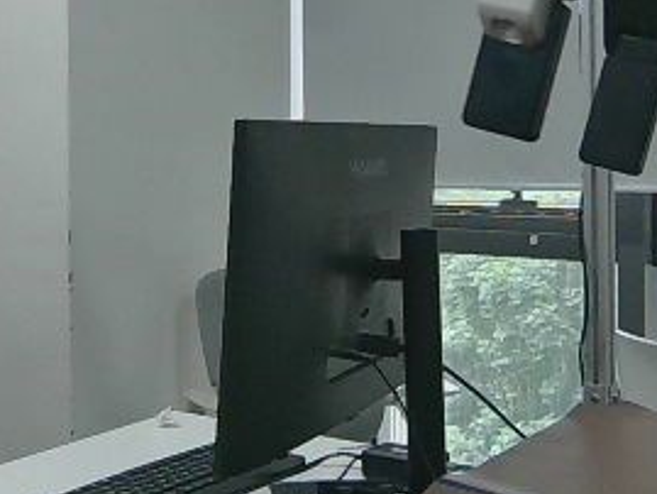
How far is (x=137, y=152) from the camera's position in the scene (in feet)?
7.969

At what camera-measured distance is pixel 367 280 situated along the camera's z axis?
1.234 metres

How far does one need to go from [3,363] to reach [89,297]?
228mm

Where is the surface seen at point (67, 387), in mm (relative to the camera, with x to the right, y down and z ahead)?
(-518, 277, 2304)

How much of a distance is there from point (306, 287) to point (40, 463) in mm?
606

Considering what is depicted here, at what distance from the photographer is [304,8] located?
9.574ft

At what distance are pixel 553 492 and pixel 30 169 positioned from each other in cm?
153.6

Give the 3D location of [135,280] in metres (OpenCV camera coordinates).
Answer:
(-0.410, 0.068, 2.444)

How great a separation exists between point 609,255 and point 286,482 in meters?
0.459

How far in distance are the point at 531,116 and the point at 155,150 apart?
2208mm

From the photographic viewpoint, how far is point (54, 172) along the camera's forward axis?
2280mm

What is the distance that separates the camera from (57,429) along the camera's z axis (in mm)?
2331

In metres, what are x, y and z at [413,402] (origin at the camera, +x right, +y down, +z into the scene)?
(0.090, 0.161, 1.200)

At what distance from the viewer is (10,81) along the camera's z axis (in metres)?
2.308

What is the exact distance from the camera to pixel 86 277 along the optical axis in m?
2.329

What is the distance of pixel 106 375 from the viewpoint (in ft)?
7.847

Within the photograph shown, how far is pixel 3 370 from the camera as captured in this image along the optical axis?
2.379m

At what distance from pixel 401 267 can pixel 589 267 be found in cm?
26.6
